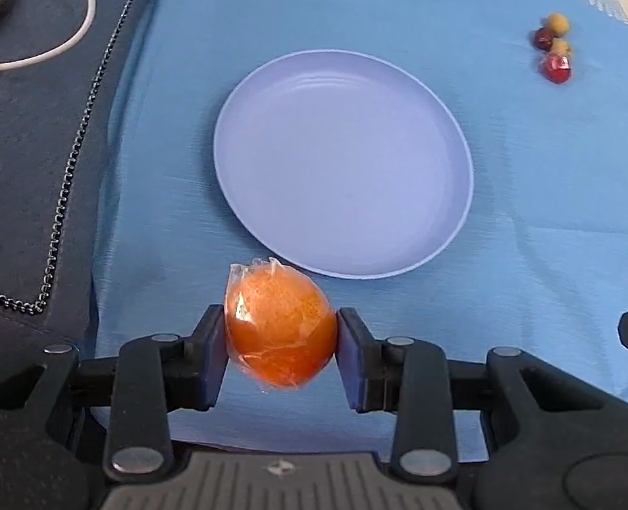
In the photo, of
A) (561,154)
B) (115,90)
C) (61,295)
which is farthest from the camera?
(561,154)

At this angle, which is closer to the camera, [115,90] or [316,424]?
[316,424]

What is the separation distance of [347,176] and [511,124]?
18.3 cm

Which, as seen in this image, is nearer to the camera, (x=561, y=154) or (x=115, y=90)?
(x=115, y=90)

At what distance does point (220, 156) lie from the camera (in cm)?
34.2

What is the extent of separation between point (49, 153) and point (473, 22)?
1.456 ft

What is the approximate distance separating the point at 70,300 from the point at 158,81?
19.8cm

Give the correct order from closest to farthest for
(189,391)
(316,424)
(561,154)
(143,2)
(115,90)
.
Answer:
1. (189,391)
2. (316,424)
3. (115,90)
4. (143,2)
5. (561,154)

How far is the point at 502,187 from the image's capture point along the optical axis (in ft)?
1.32

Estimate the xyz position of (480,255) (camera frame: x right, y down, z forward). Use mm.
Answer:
(132, 2, 373)

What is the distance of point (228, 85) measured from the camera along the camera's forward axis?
1.270 feet

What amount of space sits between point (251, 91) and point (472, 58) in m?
0.24

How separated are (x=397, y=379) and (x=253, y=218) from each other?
25.1 centimetres

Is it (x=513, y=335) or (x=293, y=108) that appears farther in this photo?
(x=293, y=108)

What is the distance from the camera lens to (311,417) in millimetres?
315

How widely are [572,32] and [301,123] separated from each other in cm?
38.9

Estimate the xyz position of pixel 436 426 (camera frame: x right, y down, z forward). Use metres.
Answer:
(0.020, 0.028, 0.074)

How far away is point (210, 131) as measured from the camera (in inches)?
14.41

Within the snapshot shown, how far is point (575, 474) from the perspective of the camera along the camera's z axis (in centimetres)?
5.7

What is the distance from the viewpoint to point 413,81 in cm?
39.5

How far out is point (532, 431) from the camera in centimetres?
6.8

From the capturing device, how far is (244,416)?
1.009 feet

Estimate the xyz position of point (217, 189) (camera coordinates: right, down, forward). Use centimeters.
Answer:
(-7.1, -4.8, 35.1)
